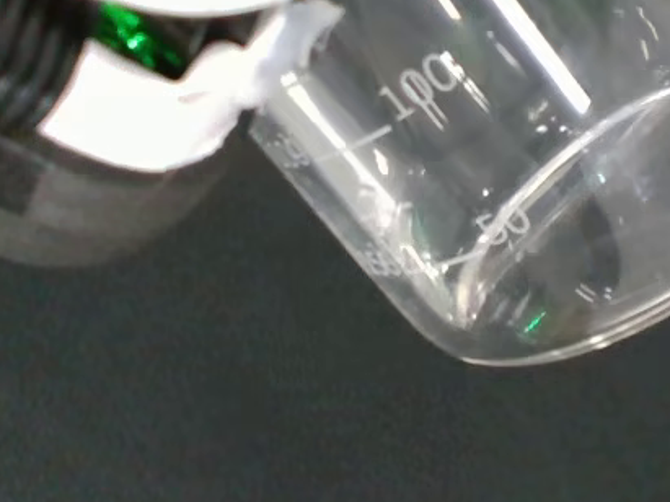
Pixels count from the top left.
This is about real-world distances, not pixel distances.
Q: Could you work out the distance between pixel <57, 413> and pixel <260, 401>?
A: 4.9 centimetres
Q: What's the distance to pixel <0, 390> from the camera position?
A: 24.1 centimetres
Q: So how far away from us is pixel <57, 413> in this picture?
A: 24.3 centimetres
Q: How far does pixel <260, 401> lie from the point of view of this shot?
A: 25.5 centimetres
